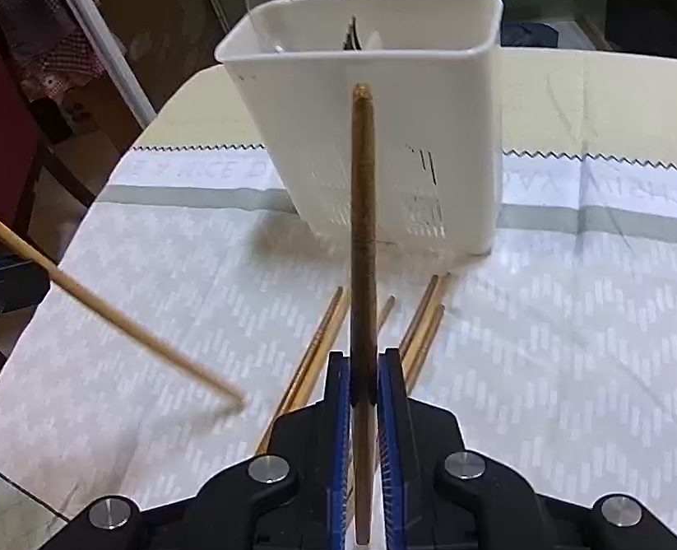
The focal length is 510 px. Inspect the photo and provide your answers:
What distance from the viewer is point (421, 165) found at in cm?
26.5

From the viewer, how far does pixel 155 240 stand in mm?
412

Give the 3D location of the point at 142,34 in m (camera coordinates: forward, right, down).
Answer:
(1.130, -0.510, -0.611)

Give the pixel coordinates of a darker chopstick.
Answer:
(361, 216)

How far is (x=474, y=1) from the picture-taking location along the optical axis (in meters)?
0.222

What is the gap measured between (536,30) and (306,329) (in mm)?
1751

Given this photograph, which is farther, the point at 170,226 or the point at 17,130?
the point at 17,130

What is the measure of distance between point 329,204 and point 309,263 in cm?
5.0

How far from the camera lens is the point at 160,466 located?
0.965ft

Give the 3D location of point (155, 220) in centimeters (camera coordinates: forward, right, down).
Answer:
(42.5, -16.1, -4.7)

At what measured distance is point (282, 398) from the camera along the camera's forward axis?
0.295 meters

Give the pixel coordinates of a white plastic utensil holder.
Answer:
[383,115]

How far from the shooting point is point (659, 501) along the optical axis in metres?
0.207

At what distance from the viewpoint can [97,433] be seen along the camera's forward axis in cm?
31.9

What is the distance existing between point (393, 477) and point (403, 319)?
0.230 m

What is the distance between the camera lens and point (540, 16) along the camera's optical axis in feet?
5.326

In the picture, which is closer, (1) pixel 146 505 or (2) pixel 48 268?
(2) pixel 48 268

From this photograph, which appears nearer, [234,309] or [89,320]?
[234,309]

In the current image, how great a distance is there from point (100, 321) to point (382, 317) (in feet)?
0.746
